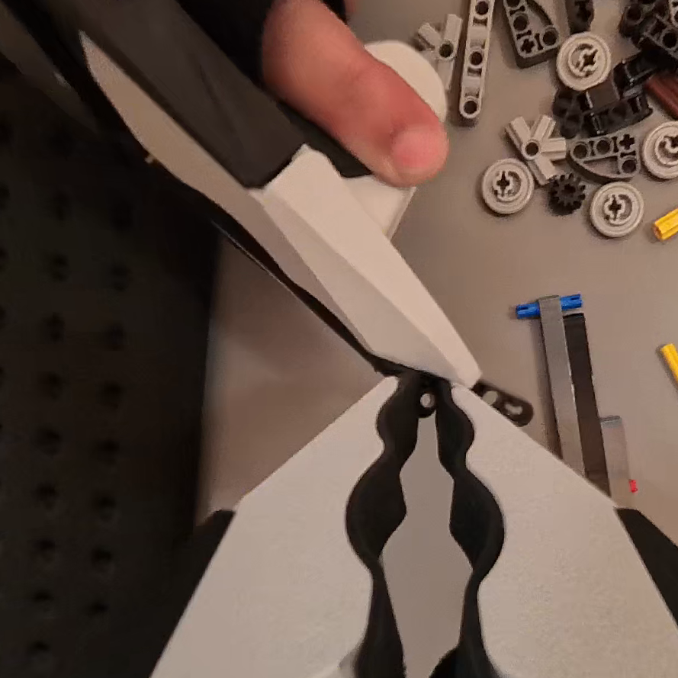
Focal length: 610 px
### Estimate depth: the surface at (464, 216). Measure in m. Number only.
0.237

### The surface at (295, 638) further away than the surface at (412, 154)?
no

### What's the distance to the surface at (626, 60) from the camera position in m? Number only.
0.219

